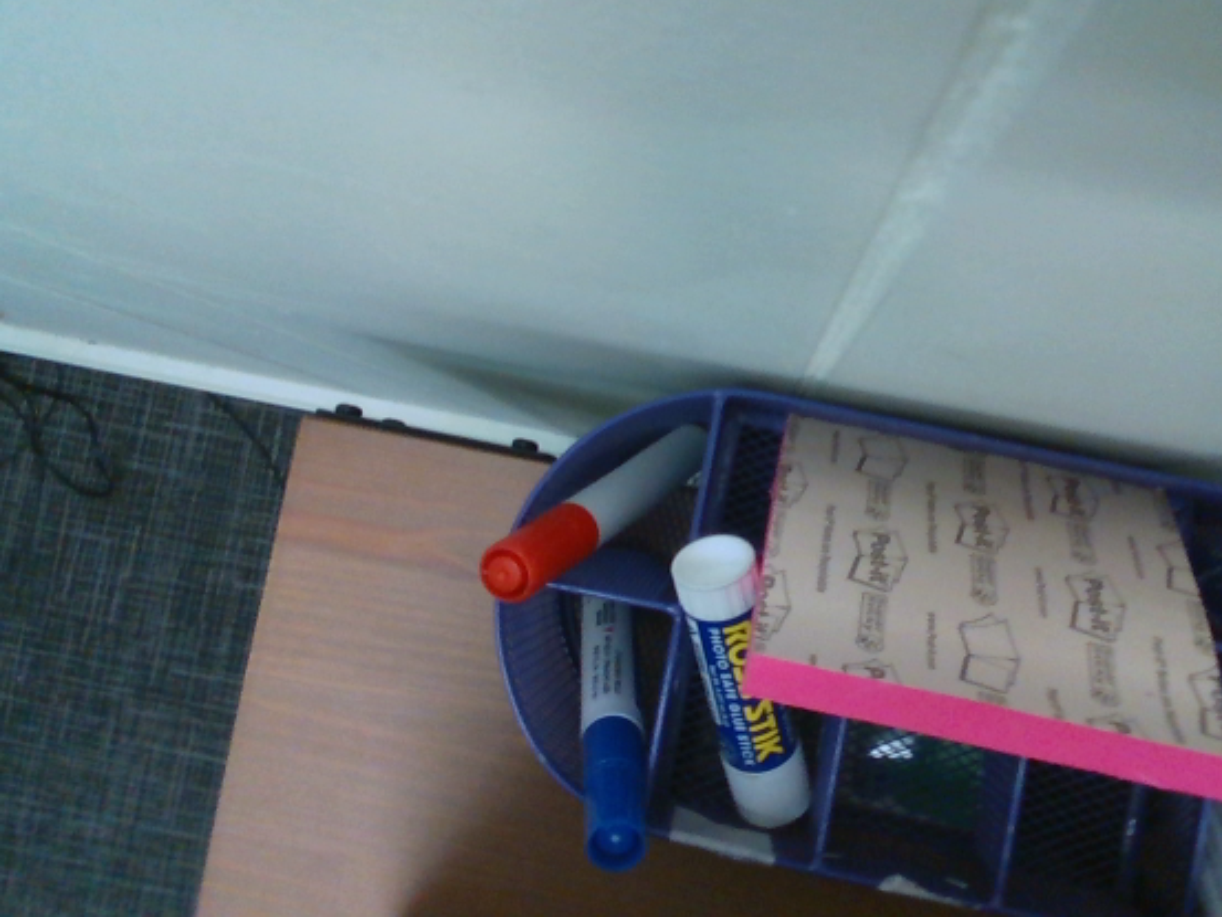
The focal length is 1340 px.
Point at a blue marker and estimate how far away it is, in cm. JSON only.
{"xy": [611, 723], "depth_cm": 33.0}
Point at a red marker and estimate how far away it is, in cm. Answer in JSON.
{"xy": [557, 540], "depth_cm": 32.0}
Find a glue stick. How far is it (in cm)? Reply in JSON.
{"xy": [714, 573], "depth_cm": 31.0}
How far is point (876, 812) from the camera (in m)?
0.390
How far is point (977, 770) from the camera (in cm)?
38.6
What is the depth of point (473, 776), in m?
0.428
